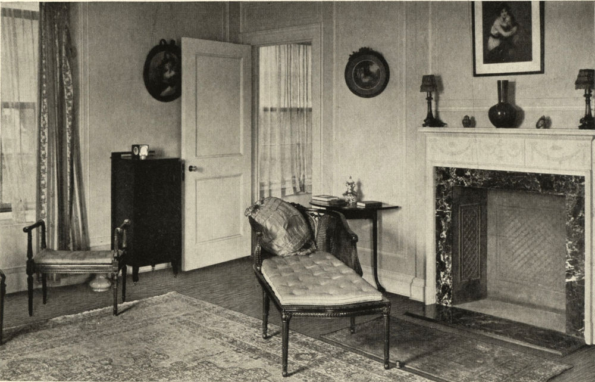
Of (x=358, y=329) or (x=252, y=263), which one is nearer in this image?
(x=358, y=329)

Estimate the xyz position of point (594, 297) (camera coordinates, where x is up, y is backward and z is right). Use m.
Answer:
(-0.70, -4.20, 1.97)

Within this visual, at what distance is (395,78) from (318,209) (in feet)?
4.64

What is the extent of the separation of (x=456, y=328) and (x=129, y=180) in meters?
3.13

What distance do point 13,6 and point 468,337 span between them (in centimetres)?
438

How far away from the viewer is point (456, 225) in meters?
5.08

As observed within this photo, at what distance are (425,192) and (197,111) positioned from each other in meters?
2.43

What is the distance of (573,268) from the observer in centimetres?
428

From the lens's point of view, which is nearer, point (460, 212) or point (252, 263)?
point (460, 212)

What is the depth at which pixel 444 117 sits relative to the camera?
5.05 meters

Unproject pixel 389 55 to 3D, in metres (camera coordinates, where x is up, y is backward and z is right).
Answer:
(1.15, -5.41, 0.79)

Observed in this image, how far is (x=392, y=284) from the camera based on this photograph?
18.1 ft

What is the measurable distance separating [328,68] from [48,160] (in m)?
2.63

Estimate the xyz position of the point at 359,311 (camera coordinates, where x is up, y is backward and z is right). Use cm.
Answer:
(-69, -364, 35)

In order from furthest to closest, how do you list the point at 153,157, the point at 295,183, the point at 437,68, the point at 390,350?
the point at 295,183
the point at 153,157
the point at 437,68
the point at 390,350

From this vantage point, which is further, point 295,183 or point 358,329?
point 295,183

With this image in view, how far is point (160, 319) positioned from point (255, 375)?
51.9 inches

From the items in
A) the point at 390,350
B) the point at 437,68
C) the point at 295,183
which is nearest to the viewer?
the point at 390,350

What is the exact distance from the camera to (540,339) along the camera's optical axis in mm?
4262

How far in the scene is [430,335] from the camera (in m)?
4.38

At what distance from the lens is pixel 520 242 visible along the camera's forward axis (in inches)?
197

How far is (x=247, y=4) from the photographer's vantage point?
6707mm

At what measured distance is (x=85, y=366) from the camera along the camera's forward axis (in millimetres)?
3775
